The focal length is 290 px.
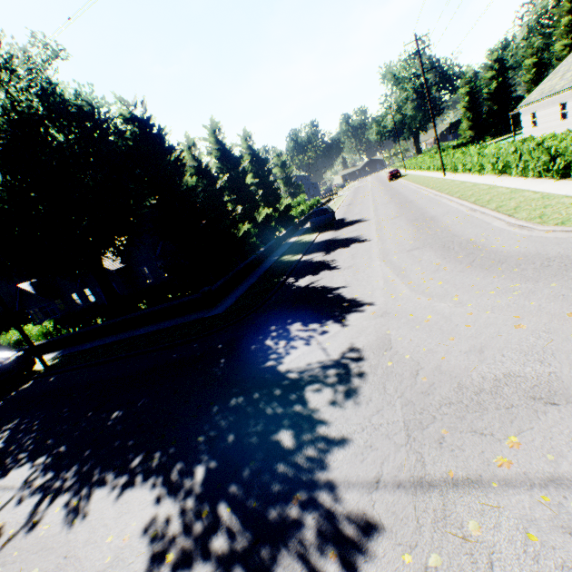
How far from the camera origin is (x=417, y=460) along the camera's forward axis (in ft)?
11.6

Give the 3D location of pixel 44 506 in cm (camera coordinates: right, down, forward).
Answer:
(-434, 396, 525)

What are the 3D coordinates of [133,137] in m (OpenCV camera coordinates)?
(-7.38, -7.18, 14.04)

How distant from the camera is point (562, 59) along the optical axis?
46087mm

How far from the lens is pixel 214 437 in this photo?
5281mm

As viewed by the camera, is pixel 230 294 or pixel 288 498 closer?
pixel 288 498

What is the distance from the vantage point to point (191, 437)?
553 centimetres

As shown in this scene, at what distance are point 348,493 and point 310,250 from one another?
627 inches

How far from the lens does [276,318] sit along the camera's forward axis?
962 cm

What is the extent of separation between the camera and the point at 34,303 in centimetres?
3076

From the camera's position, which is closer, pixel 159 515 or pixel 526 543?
pixel 526 543

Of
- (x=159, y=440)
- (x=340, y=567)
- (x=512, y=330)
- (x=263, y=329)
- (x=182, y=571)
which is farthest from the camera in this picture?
(x=263, y=329)

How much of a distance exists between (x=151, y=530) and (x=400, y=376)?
433cm

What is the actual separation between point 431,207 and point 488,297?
1261 centimetres

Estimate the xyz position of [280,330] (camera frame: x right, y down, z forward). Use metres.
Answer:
(-0.17, 1.30, 8.62)

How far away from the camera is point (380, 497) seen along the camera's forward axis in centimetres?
330

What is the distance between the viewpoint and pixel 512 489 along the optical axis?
9.53ft

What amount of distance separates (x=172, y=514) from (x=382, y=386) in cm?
366

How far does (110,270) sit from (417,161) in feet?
143

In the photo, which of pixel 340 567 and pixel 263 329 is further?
pixel 263 329

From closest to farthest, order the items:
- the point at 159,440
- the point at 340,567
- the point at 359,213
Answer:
the point at 340,567 < the point at 159,440 < the point at 359,213

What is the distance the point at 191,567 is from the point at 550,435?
4342 millimetres

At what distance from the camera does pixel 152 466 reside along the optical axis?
518 centimetres
